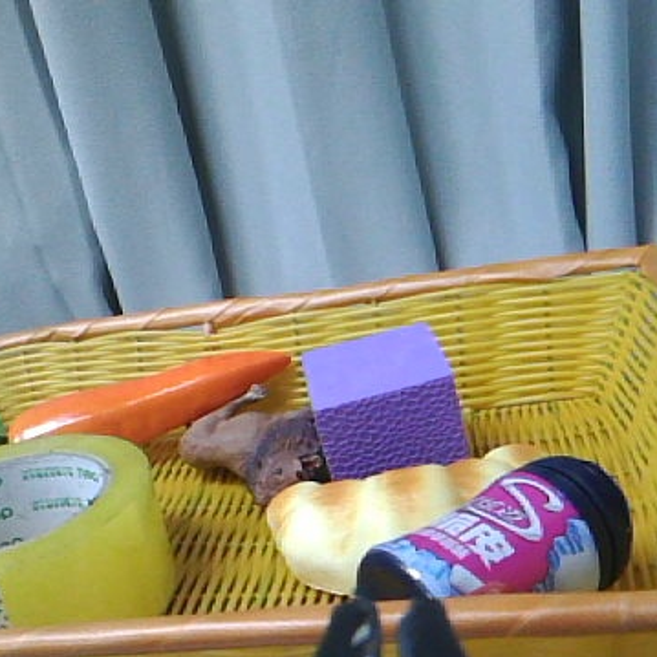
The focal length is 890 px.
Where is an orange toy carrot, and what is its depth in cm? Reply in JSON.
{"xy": [138, 410], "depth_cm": 44.6}
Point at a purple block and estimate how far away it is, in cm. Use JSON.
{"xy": [385, 403], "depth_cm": 35.9}
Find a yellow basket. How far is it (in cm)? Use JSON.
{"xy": [593, 355], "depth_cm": 44.5}
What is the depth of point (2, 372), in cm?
50.9
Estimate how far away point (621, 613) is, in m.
0.20
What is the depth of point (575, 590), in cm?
27.5
